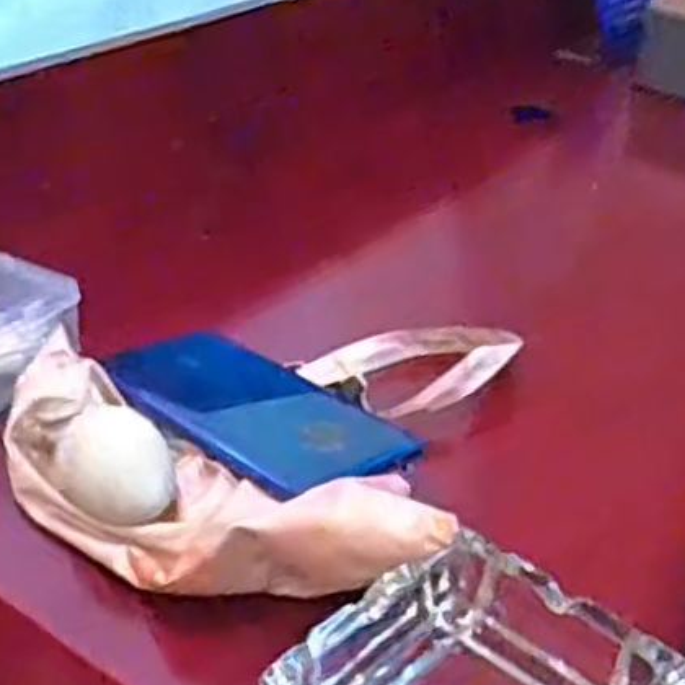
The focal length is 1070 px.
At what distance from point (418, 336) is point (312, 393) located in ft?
0.28

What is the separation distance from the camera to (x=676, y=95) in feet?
3.15

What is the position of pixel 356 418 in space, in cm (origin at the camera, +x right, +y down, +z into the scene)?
(0.6, 3.3, 46.3)

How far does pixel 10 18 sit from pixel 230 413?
17.89 inches

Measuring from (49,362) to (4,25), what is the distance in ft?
1.26

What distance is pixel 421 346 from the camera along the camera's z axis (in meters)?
0.54

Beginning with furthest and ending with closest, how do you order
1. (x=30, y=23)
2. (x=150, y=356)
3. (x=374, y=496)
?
(x=30, y=23), (x=150, y=356), (x=374, y=496)

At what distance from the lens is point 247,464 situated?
1.420 ft

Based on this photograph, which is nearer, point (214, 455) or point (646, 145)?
point (214, 455)

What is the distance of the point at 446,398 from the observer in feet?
1.61

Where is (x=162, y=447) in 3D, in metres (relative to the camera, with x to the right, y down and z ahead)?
(-0.070, 0.041, 0.423)

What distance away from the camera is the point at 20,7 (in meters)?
0.79

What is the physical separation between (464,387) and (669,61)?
569 millimetres

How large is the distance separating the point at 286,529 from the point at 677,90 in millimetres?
735

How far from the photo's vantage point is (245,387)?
1.580 ft

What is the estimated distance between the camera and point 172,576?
0.38m

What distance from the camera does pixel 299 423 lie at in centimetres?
45.5

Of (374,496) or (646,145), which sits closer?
(374,496)

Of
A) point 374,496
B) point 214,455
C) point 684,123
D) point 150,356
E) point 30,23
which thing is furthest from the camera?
point 684,123

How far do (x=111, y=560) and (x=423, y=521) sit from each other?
0.13 metres

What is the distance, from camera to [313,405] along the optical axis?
1.558 ft

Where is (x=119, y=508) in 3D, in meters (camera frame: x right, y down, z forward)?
(-0.082, 0.062, 0.402)

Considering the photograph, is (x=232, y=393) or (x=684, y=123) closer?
(x=232, y=393)
